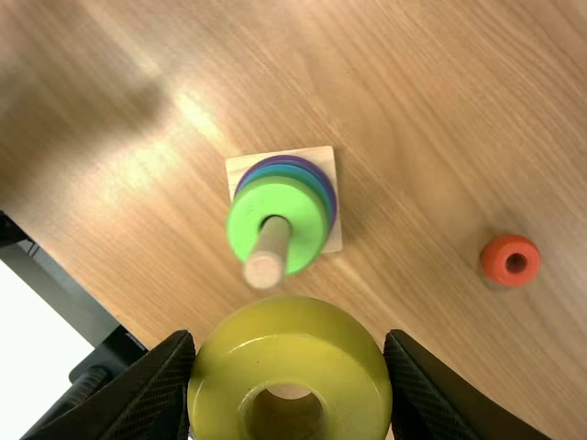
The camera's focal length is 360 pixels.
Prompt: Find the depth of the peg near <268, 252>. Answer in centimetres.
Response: 11.8 centimetres

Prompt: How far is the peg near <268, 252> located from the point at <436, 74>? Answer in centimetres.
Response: 23.8 centimetres

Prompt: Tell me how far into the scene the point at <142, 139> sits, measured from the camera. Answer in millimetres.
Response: 291 millimetres

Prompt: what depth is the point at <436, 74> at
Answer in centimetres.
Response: 27.8 centimetres

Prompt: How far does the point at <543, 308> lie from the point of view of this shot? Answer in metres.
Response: 0.311 metres

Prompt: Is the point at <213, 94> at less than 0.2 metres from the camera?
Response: no

